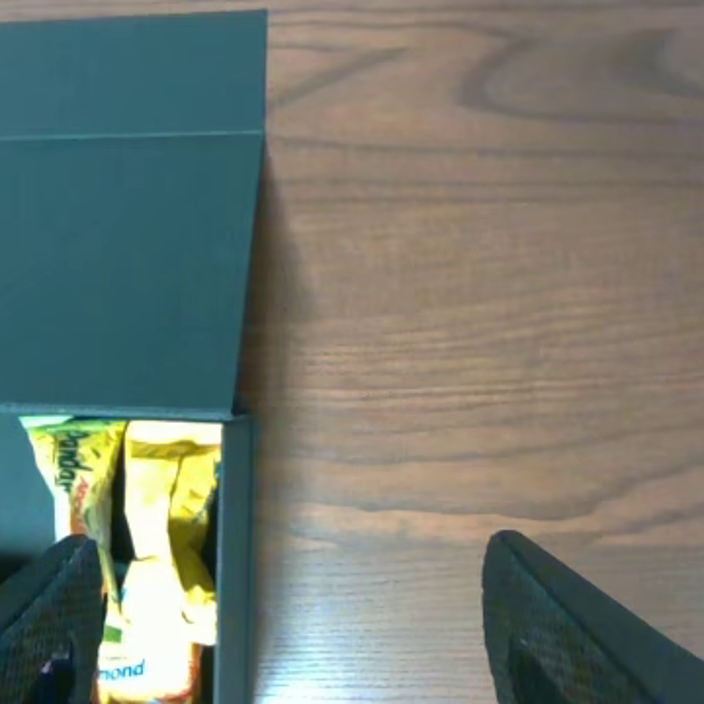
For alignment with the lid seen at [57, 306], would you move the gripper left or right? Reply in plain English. Measured against the claw, the lid seen at [57, 306] lies left.
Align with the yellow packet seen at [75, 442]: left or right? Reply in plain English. Relative to the end effector, the yellow packet seen at [75, 442] falls on the left.
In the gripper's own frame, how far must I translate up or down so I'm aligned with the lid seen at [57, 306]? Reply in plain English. The TCP, moving up or down in the gripper's own frame to center on the lid seen at [57, 306], needs to go 4.3 cm down.
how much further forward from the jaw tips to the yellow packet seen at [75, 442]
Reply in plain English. The yellow packet seen at [75, 442] lies ahead of the gripper tips, along the gripper axis, by 21.9 cm.
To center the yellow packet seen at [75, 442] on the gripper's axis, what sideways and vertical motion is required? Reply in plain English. The sideways and vertical offset from the gripper's axis to the yellow packet seen at [75, 442] is 11.5 cm left and 11.8 cm down.
